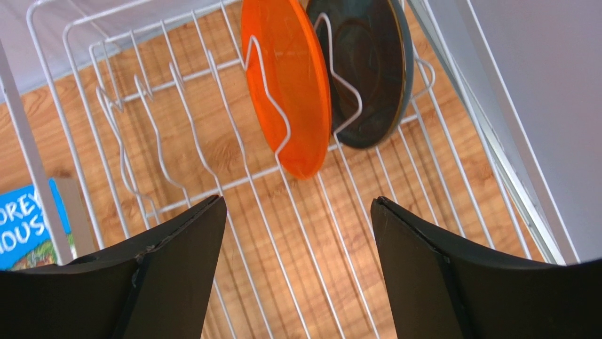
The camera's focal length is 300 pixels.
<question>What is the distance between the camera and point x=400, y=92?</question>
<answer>0.202 m</answer>
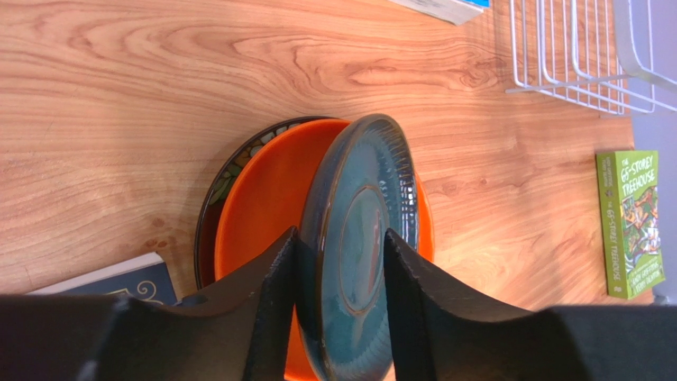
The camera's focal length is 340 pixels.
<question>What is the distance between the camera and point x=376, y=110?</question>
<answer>0.259 m</answer>
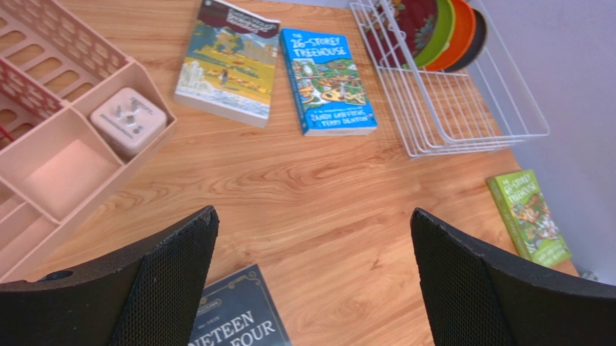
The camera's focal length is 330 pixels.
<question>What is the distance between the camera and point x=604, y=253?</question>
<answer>0.699 m</answer>
